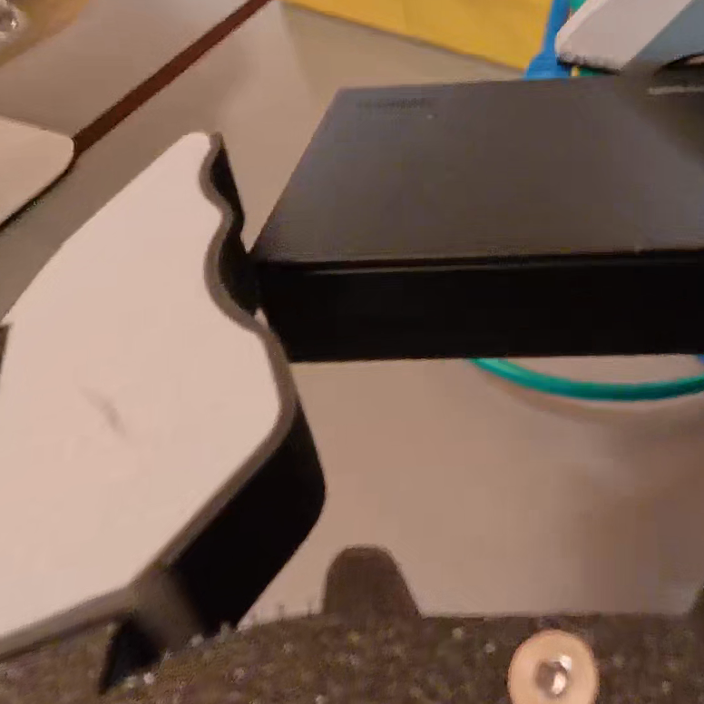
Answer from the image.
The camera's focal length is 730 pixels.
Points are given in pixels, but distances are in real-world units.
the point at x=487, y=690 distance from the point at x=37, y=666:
3.4 centimetres
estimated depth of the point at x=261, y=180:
39.3 centimetres
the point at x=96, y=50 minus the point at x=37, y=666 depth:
45.9 centimetres
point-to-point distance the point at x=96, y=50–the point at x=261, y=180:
21.8 centimetres
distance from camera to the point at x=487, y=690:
5.4 centimetres
